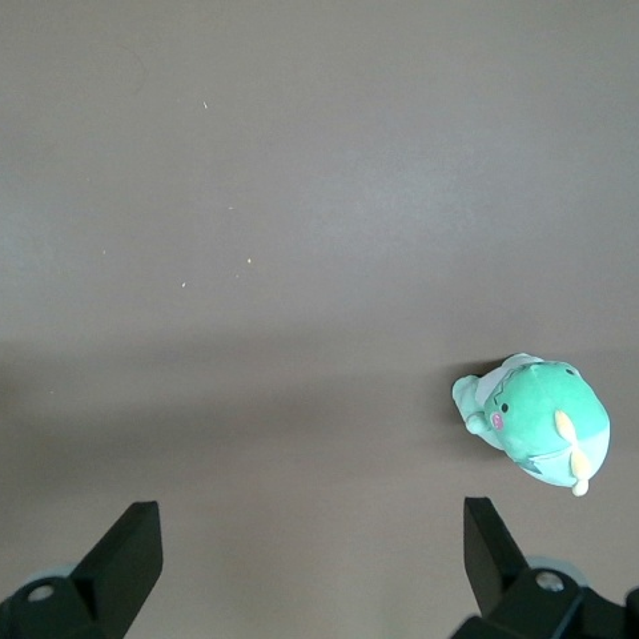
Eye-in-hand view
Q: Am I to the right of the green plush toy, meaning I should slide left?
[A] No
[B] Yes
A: A
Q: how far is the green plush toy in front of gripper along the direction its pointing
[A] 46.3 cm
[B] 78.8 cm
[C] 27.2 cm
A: C
